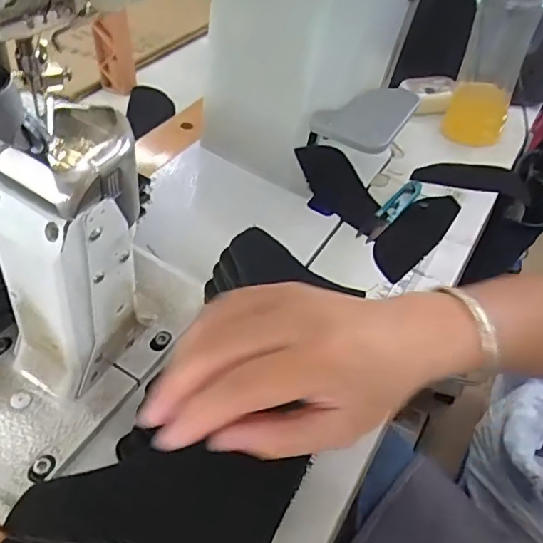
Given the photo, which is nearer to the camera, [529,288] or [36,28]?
[36,28]

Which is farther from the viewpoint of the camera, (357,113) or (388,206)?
(388,206)

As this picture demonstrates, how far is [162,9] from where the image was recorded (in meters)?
0.75

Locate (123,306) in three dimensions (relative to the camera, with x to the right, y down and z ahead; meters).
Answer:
(-0.094, 0.022, 0.338)

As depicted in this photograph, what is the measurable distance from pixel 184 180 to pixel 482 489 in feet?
1.46

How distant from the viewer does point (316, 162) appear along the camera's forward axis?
51.9 cm

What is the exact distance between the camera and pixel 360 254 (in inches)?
19.88

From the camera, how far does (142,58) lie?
75.0 centimetres

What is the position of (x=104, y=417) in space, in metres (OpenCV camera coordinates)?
(-0.108, 0.095, 0.345)

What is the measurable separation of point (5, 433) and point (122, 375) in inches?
3.07

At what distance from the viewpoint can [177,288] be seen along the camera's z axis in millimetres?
423

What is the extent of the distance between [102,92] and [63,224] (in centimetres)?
51.2

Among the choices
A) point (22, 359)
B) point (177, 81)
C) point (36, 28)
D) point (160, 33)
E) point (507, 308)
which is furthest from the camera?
point (160, 33)

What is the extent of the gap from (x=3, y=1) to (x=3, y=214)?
0.405 ft

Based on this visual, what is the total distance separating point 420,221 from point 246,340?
13.53 inches

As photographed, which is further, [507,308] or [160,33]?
[160,33]

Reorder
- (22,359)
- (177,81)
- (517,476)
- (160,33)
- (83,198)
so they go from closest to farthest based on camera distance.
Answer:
(83,198) < (22,359) < (517,476) < (177,81) < (160,33)

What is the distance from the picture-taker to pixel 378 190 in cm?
56.6

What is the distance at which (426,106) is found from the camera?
67.4 centimetres

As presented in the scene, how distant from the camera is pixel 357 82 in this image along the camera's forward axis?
3.843ft

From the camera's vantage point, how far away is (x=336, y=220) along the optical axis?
20.52 inches

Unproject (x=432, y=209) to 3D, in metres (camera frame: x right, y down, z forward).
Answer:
(0.162, -0.063, 0.535)

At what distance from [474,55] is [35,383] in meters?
0.64
